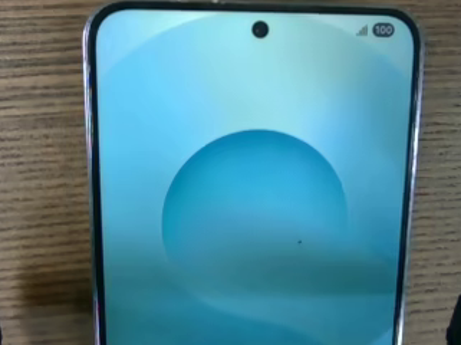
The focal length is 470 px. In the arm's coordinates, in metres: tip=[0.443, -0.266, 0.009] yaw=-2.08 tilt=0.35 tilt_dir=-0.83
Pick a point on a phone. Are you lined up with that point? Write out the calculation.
Phone: at (253, 224)
Going straight down, the gripper lands at: (218, 300)
Error right in the picture ≈ 0.008 m
Error up in the picture ≈ 0.017 m
Picture right, in the arm's axes = (cos(yaw), sin(yaw)) = (cos(-2.08), sin(-2.08)) = (-0.487, -0.873)
Picture up, in the arm's axes = (-sin(yaw), cos(yaw)) = (0.873, -0.487)
Move = error right × picture right + error up × picture up = 0.008 × (-0.487, -0.873) + 0.017 × (0.873, -0.487) = (0.011, -0.015) m
Goal = tip + move = (0.443, -0.266) + (0.011, -0.015) = (0.454, -0.281) m
Length of the move = √(0.011² + (-0.015)²) = 0.019 m
Lined up (within 0.02 m)? 0.019 < 0.02, so yes
